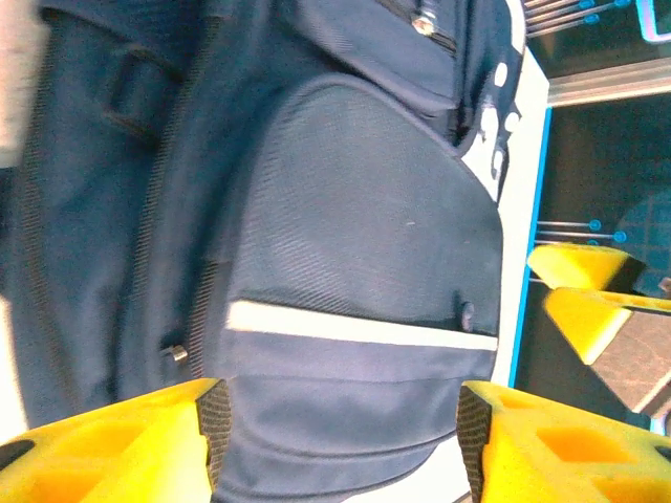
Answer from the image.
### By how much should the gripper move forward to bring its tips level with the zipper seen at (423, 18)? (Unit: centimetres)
17.3 cm.

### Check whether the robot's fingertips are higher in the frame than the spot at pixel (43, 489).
Yes.

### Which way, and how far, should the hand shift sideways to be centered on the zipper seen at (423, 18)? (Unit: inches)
1.6 in to the right.

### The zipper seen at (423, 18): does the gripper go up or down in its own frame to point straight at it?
Up.

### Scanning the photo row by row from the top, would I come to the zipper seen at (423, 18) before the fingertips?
Yes.

